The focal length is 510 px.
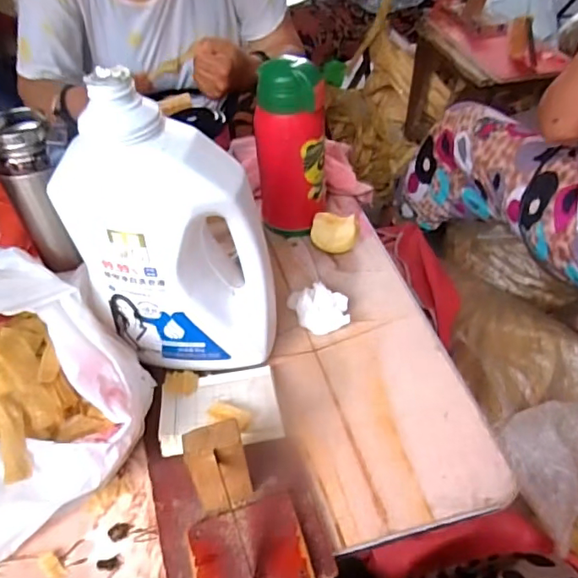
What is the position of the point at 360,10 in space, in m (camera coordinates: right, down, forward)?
(0.215, -0.840, 1.552)

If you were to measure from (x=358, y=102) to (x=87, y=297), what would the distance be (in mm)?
1195

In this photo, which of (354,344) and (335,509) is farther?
(354,344)

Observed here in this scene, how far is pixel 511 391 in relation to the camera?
78.0 cm

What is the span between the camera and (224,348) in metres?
0.47

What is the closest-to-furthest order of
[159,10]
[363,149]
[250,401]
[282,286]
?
[250,401] < [282,286] < [159,10] < [363,149]

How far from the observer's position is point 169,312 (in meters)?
0.43

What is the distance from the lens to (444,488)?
422 millimetres

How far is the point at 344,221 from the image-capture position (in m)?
0.60

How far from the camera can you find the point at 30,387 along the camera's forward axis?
41.6cm

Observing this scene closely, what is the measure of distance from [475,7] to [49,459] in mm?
1278

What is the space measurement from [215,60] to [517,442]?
0.70m

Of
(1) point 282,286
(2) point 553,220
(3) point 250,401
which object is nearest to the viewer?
(3) point 250,401

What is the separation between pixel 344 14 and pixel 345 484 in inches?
56.53

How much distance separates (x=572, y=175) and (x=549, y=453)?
0.42m

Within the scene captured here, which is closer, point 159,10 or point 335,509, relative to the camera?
point 335,509

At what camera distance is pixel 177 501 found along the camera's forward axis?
0.41 metres

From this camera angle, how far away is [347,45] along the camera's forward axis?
1.53 metres

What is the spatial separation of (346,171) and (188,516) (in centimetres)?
45.3

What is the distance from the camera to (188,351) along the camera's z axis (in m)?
0.47

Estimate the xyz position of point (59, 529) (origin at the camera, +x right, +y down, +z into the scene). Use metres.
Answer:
(-0.183, 0.192, 0.411)

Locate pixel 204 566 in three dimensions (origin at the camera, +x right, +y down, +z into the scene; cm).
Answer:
(-6.0, 19.6, 36.3)

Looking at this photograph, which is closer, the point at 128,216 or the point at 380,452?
the point at 128,216
